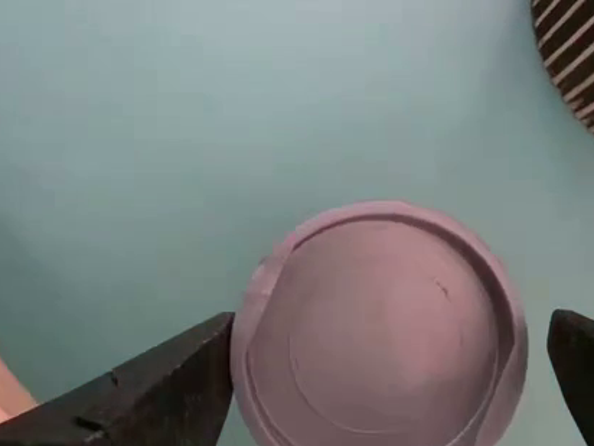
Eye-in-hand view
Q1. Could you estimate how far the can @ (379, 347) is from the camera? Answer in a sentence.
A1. The range from the camera to the can @ (379, 347) is 10.6 cm.

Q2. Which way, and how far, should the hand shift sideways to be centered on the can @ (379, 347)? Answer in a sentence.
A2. With respect to the gripper tips, the lateral displacement of the can @ (379, 347) is 0.7 cm to the left.

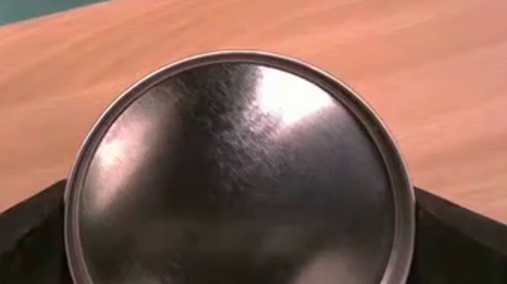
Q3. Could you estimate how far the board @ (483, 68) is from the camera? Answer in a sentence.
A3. The range from the camera to the board @ (483, 68) is 27.2 cm.

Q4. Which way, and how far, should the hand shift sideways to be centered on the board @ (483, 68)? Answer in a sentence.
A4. With respect to the gripper tips, the lateral displacement of the board @ (483, 68) is 15.6 cm to the right.

